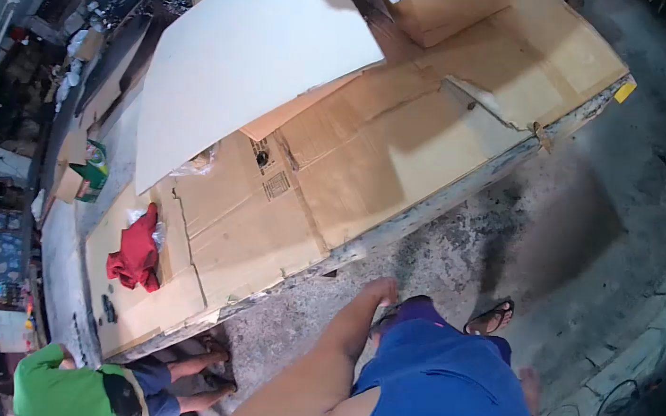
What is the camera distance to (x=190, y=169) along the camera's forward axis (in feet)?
2.754

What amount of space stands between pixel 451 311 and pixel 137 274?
127.3 cm

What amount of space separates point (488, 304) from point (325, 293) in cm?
79.9

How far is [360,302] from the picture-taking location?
0.510m

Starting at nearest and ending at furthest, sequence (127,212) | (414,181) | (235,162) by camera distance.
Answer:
(414,181)
(235,162)
(127,212)

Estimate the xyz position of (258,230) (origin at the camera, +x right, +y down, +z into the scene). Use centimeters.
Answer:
(-18.9, 5.7, 71.9)

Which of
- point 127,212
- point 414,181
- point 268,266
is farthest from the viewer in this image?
point 127,212

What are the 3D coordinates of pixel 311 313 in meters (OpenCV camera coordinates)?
(-0.113, 0.543, 1.426)

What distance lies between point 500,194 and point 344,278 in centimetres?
87.2

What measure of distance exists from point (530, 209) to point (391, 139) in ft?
3.077

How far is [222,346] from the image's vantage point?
1.559 meters

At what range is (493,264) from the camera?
1156 millimetres

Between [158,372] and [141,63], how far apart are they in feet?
5.222

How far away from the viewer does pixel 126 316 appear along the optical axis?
858mm

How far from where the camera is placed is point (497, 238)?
3.901 feet

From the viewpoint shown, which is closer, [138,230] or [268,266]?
[268,266]

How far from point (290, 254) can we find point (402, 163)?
33.3 centimetres

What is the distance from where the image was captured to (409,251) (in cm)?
133.2

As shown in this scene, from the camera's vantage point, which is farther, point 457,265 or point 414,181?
point 457,265

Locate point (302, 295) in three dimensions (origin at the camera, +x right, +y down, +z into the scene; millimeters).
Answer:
(-160, 454, 1462)

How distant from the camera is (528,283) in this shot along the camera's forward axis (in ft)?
3.479

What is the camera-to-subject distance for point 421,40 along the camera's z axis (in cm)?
64.3

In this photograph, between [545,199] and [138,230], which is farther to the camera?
[545,199]
